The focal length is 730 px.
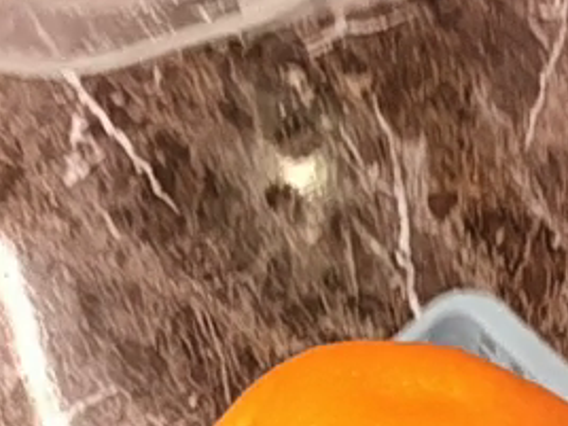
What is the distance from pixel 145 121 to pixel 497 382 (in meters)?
0.343

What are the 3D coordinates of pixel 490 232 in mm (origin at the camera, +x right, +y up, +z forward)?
(103, -9, 351)

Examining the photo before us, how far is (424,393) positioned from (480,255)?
26.9 cm

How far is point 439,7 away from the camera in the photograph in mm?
407

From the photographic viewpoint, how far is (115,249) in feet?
1.251

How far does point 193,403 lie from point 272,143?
14.2 centimetres

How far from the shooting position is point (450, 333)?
10.53 inches

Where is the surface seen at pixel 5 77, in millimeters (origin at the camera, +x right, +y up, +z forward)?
(-181, 86, 441)

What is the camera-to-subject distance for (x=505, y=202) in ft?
1.167

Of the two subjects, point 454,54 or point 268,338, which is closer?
point 268,338

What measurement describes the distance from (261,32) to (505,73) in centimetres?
14.3

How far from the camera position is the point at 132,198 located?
0.392 metres

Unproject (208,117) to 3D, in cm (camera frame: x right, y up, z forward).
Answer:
(-4.2, 5.3, 40.2)

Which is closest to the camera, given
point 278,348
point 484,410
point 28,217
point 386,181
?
point 484,410

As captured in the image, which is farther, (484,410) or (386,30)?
(386,30)

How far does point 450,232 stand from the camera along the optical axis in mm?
355

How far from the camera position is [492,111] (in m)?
0.376

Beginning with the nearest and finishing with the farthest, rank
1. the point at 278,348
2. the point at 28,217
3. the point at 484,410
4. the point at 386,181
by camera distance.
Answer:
the point at 484,410, the point at 278,348, the point at 386,181, the point at 28,217

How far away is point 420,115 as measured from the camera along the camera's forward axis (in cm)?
38.2

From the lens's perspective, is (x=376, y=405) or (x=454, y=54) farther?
(x=454, y=54)

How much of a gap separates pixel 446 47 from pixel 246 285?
172 mm

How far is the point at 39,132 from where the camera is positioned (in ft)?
1.376

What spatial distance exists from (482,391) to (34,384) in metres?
0.320
